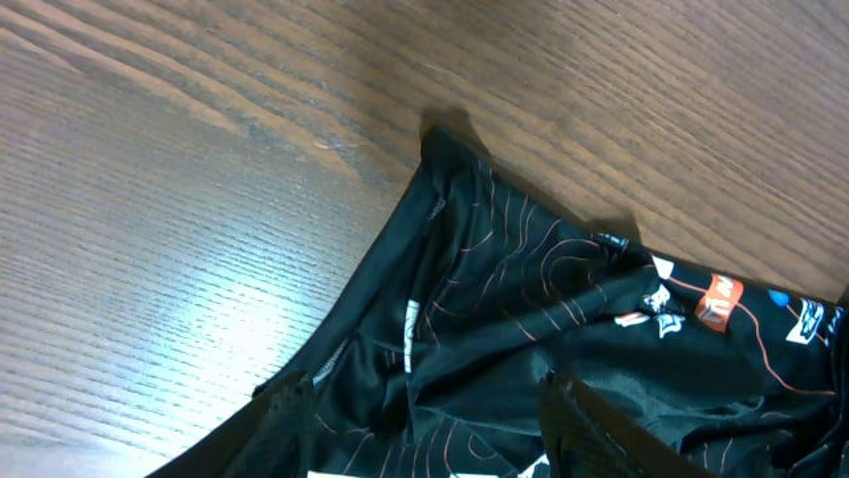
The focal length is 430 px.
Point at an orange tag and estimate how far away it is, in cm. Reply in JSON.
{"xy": [720, 299], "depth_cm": 28.2}
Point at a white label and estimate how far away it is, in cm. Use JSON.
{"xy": [411, 318], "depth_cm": 23.0}
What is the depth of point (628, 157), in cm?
25.7
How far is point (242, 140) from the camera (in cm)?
21.4
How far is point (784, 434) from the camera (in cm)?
30.2
